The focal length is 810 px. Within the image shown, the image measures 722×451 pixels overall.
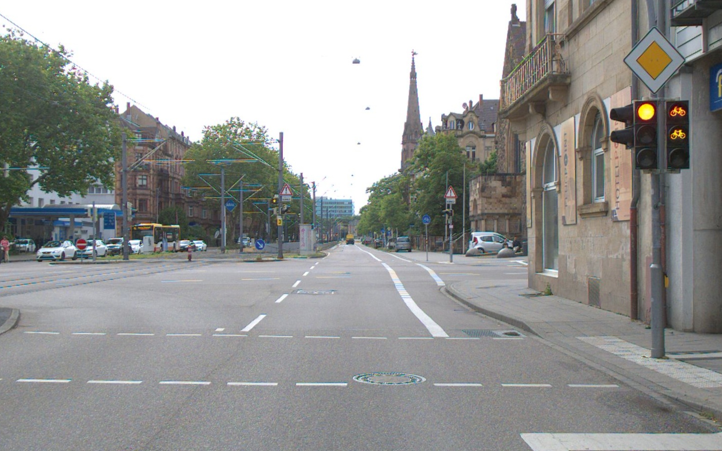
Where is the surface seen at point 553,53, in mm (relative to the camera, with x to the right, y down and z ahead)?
(4205, -3583, 17583)

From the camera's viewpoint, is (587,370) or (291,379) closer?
(291,379)

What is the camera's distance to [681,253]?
12399 millimetres

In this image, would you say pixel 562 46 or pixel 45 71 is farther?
pixel 45 71

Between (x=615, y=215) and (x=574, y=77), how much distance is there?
3848mm

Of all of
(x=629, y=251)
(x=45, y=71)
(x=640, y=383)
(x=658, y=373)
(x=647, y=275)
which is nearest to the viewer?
(x=640, y=383)

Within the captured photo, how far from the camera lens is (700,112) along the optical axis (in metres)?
12.2

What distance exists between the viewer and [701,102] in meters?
12.2

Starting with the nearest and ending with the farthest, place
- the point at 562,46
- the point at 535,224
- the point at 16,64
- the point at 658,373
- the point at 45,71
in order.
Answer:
the point at 658,373, the point at 562,46, the point at 535,224, the point at 16,64, the point at 45,71

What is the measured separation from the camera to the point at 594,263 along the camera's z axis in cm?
1609

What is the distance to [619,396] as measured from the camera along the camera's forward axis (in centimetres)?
761

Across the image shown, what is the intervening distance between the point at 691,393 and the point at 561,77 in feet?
36.4

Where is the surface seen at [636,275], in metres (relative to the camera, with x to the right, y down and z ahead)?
(4.64, 0.80, 13.53)

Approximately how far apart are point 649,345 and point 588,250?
5.44m

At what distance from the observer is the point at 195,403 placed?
721 cm

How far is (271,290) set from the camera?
2298cm

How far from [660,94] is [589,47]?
14.2ft

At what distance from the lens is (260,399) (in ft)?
24.3

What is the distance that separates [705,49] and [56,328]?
1058cm

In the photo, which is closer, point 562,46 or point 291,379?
point 291,379

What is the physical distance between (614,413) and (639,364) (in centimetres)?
310

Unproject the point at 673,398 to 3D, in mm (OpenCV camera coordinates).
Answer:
(2934, 1551, 7516)

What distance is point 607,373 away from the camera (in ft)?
28.9
